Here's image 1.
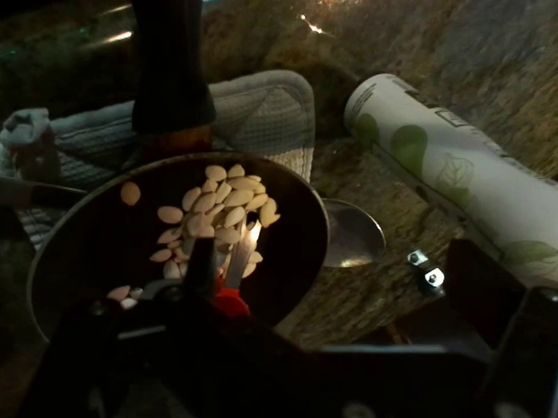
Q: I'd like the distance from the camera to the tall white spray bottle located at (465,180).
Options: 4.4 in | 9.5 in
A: 9.5 in
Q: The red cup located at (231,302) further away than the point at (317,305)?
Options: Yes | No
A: No
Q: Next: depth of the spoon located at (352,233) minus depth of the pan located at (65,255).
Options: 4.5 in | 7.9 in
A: 4.5 in
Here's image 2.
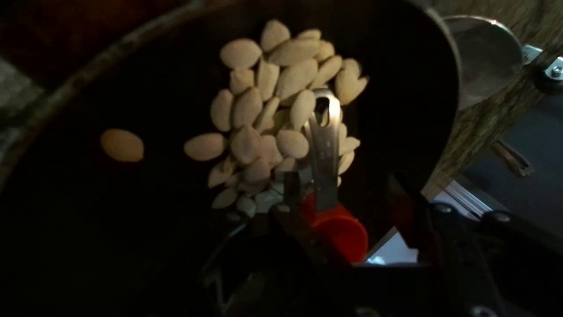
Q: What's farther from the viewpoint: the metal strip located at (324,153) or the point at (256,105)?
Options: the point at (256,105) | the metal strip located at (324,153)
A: the metal strip located at (324,153)
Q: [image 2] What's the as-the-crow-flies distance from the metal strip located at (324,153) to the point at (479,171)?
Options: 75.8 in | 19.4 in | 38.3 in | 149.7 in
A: 75.8 in
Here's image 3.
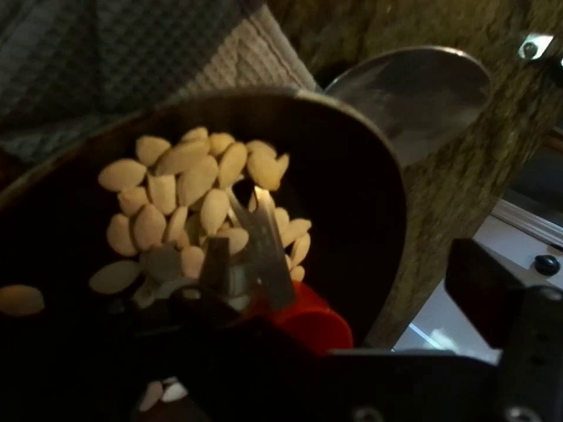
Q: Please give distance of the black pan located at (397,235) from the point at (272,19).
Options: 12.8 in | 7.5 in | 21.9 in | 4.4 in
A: 4.4 in
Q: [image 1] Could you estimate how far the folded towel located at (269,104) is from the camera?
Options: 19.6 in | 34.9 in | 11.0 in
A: 11.0 in
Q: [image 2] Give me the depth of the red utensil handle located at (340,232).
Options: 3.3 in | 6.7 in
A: 6.7 in
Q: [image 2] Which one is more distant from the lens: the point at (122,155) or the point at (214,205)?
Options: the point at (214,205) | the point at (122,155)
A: the point at (214,205)
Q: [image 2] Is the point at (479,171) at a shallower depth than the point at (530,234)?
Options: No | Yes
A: No
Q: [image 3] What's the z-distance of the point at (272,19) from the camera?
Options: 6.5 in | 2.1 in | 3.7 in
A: 6.5 in
